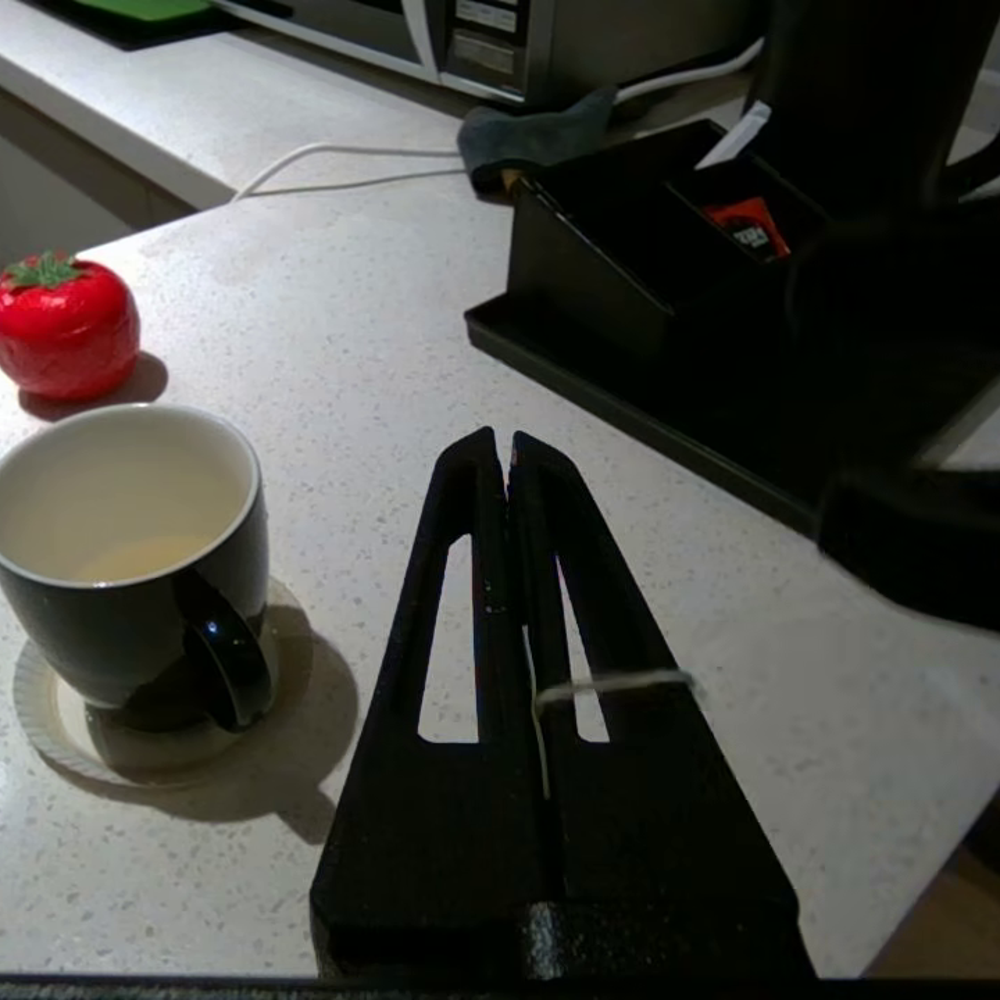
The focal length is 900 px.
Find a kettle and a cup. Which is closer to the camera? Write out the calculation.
Kettle: pixel (872, 60), depth ≈ 47.7 cm
Cup: pixel (120, 509), depth ≈ 32.3 cm
Comparison: 32.3 < 47.7
Closer to the camera: cup
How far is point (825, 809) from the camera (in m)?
0.317
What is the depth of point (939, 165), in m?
0.526
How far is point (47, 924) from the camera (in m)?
0.286
